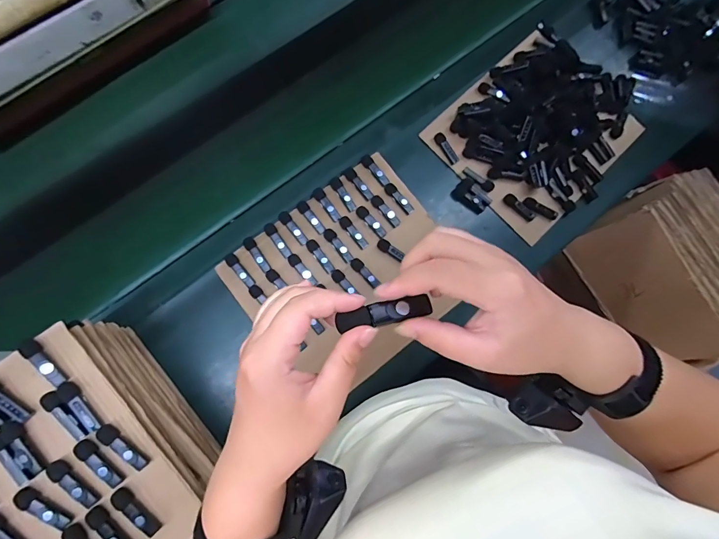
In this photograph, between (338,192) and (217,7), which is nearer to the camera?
(338,192)

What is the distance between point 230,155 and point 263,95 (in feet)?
0.466

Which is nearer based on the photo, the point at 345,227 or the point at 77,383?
the point at 77,383

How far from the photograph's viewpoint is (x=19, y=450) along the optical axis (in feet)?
1.288

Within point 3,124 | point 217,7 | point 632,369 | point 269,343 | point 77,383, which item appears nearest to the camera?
point 269,343

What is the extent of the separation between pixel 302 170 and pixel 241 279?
24.0cm

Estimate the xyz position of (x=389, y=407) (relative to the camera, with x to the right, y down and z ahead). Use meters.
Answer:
(0.033, 0.161, 0.446)

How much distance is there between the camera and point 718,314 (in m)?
0.765

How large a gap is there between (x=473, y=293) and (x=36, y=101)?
818 millimetres

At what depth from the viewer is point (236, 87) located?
73.9 centimetres

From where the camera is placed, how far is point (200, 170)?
0.758 metres

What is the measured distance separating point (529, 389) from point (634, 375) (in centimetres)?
6.7

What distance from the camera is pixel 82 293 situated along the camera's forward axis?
0.606m

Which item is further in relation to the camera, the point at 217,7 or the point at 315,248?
the point at 217,7

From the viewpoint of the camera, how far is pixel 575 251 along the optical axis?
862mm

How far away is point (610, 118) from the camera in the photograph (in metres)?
0.757

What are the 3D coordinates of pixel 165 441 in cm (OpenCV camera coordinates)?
(-24.4, 21.5, 45.9)

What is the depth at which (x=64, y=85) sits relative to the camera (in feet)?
2.102

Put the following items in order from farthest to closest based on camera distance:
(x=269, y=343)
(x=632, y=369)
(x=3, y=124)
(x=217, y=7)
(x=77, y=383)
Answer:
(x=217, y=7) → (x=3, y=124) → (x=77, y=383) → (x=632, y=369) → (x=269, y=343)

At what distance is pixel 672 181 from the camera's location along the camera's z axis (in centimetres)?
83.3

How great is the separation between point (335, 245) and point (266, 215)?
13.8 centimetres

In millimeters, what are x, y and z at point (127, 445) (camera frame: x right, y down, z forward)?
(-268, 202, 419)

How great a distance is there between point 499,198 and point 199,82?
62.2 centimetres
